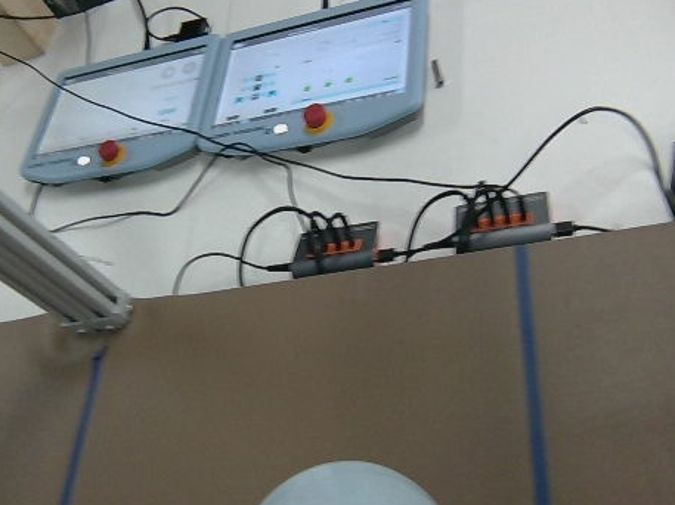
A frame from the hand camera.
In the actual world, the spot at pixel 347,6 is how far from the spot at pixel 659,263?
22.4 in
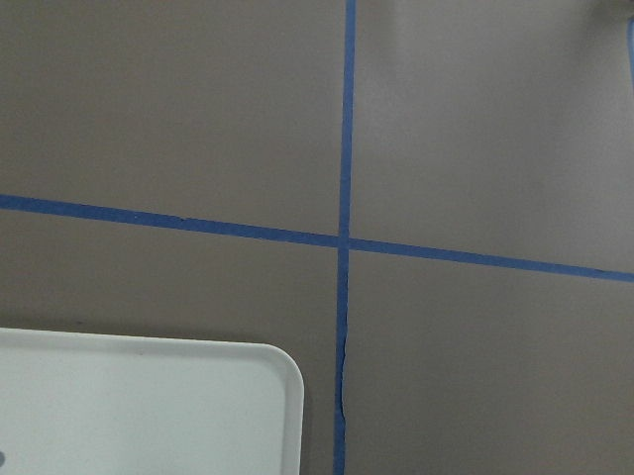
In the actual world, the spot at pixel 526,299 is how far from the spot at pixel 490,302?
1.7 in
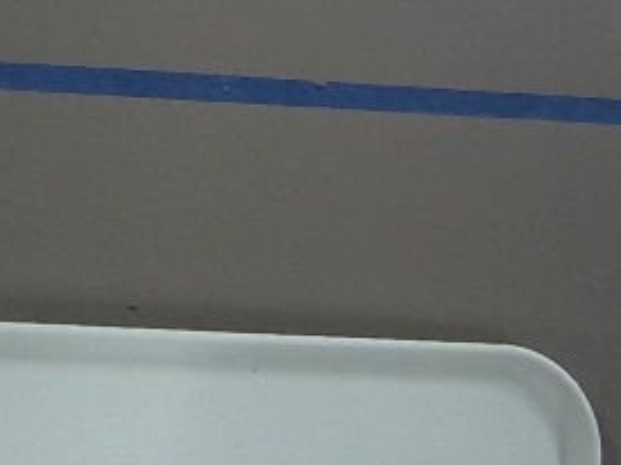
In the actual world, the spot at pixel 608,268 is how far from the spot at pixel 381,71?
4.3 in
